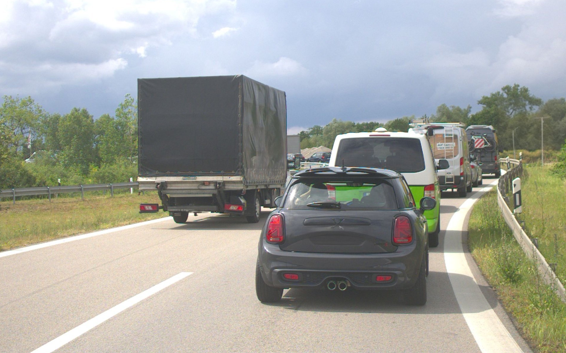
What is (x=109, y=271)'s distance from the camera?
13.7 metres

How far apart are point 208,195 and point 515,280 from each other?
34.1 feet

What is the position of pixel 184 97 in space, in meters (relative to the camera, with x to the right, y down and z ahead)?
(-2.05, -1.64, 21.26)

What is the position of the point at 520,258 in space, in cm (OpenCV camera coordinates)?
(323, 112, 1386)

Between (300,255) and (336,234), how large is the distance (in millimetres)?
410

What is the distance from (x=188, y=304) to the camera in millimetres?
10545

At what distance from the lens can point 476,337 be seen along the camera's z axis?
865cm

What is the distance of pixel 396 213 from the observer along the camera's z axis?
390 inches

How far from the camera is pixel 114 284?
40.4ft

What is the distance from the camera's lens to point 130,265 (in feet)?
47.7

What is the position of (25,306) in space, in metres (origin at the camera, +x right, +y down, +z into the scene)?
(-2.68, 1.34, 10.55)

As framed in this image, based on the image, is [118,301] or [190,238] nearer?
[118,301]

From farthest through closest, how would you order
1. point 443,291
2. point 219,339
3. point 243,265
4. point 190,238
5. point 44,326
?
point 190,238, point 243,265, point 443,291, point 44,326, point 219,339

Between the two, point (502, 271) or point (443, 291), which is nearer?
point (443, 291)

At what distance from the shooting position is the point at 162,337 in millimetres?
8631

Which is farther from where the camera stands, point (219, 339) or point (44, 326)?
point (44, 326)

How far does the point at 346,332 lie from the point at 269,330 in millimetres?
683

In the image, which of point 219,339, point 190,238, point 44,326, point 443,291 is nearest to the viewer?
point 219,339

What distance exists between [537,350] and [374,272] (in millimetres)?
2119

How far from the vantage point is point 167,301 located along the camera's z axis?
10.8 metres

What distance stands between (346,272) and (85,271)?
16.9 ft

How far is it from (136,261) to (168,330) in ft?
20.0

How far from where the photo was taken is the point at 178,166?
2115 cm
